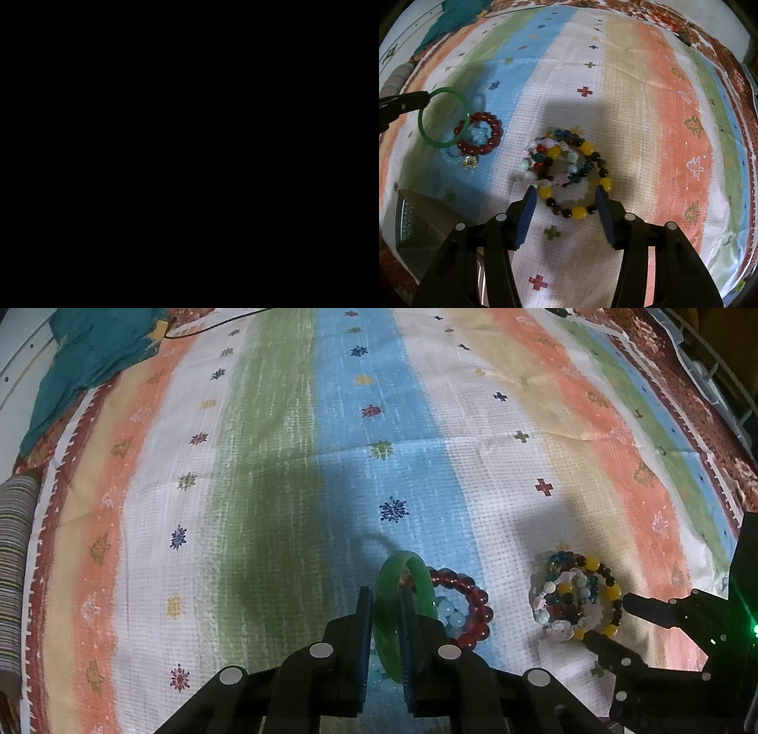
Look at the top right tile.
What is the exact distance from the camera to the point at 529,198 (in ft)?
0.333

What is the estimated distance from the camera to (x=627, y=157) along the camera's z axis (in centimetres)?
15.7

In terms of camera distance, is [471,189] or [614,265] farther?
[471,189]

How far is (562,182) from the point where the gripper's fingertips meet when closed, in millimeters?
20

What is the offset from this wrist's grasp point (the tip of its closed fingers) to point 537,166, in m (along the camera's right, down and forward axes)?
(-0.033, -0.025, 0.017)

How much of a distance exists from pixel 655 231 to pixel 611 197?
76 mm

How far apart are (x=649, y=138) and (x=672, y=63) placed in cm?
25.5

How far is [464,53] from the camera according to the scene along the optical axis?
0.765 ft

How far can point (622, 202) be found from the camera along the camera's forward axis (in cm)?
14.1

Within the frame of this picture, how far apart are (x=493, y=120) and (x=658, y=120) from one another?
0.225m

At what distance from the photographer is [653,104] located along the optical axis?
0.180 metres

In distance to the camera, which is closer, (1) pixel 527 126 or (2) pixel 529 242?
(2) pixel 529 242

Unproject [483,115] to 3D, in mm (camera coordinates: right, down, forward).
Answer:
(-118, -54, 172)

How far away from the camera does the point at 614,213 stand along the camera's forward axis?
0.277ft

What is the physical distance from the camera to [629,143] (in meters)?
0.162

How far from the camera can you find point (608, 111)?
174 millimetres

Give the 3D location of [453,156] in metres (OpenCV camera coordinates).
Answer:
(-0.158, 0.002, 0.156)

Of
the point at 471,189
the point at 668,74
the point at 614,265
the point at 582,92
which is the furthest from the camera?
the point at 668,74

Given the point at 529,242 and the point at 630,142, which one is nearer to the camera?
the point at 529,242

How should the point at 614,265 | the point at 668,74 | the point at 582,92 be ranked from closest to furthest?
the point at 614,265, the point at 582,92, the point at 668,74

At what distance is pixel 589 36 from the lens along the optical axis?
23.8 cm

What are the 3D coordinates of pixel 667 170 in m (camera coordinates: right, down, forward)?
(0.127, 0.020, 0.155)

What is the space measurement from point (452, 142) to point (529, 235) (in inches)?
5.66

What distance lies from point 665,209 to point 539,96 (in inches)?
8.54

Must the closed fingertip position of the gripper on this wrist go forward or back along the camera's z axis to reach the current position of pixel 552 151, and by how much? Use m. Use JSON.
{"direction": "forward", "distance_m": 0.020}

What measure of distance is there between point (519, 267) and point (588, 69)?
0.274 m

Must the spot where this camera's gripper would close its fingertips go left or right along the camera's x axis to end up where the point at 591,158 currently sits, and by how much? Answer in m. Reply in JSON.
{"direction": "right", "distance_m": 0.024}
